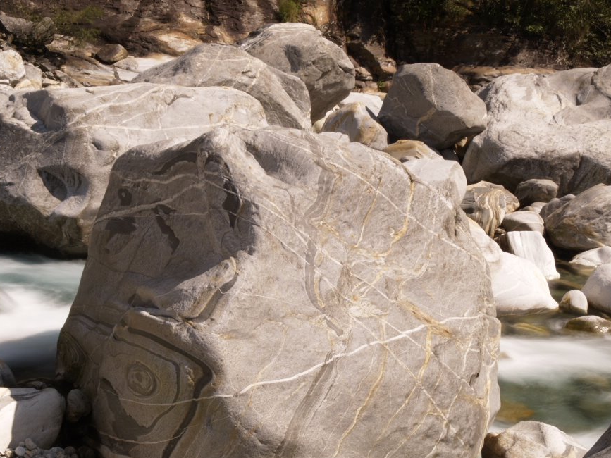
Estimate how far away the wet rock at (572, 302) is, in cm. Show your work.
Edges: (559, 303), (588, 303)
Real span: about 28.4 cm
Apparent span = 588 - 559 = 29 px
Focal length: about 780 px
Depth = focal length * real span / apparent span = 780 * 28.4 / 29 = 763.9 cm
